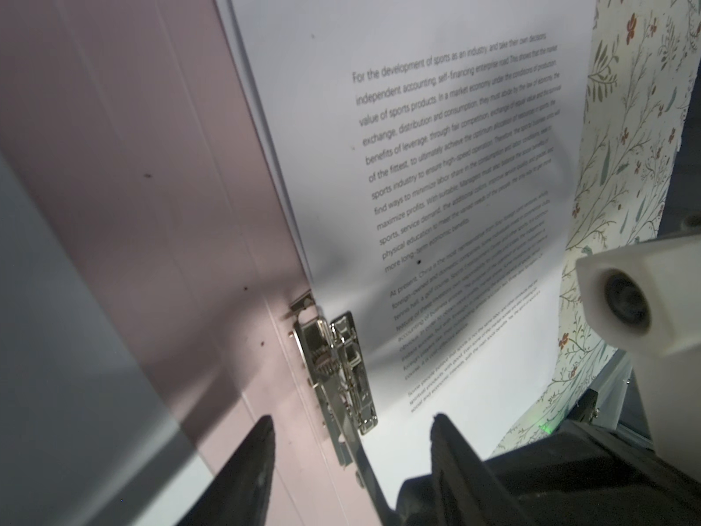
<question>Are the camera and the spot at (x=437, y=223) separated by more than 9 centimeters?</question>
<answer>yes</answer>
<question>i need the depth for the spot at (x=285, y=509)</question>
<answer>13.6 centimeters</answer>
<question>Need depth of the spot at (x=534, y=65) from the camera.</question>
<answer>15.8 centimeters</answer>
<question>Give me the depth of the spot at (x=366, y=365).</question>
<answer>14.0 centimeters</answer>
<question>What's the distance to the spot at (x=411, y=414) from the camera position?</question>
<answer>17.2 centimeters</answer>
